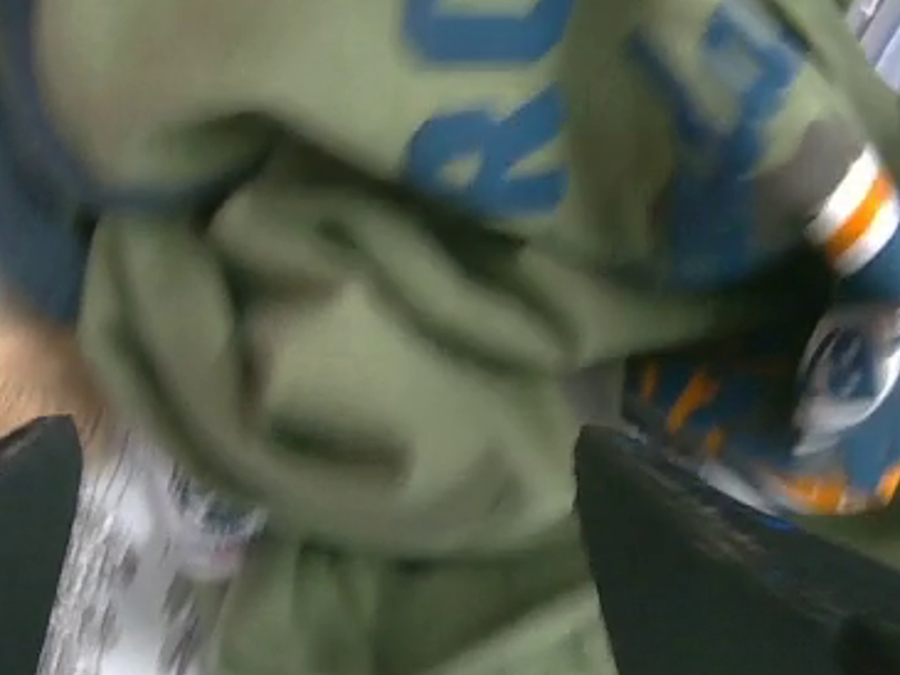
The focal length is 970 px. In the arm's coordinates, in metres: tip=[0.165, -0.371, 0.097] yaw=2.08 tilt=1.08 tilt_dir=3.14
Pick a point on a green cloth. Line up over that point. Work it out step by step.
Green cloth: pixel (356, 353)
Spot straight below the gripper: (272, 436)
Error right in the image ~ 0.004 m
Error up in the image ~ 0.014 m
Image right, in the arm's axes = (cos(yaw), sin(yaw)) = (cos(2.08), sin(2.08)) = (-0.487, 0.873)
Image up, in the arm's axes = (-sin(yaw), cos(yaw)) = (-0.873, -0.487)
Move = error right * image right + error up * image up = 0.004 * (-0.487, 0.873) + 0.014 * (-0.873, -0.487) = (-0.014, -0.003) m
New position = tip + move = (0.165, -0.371) + (-0.014, -0.003) = (0.151, -0.374) m
Distance to move = sqrt((-0.014)**2 + (-0.003)**2) = 0.014 m
Lined up before moving (within 0.02 m)? 0.014 < 0.02, so yes
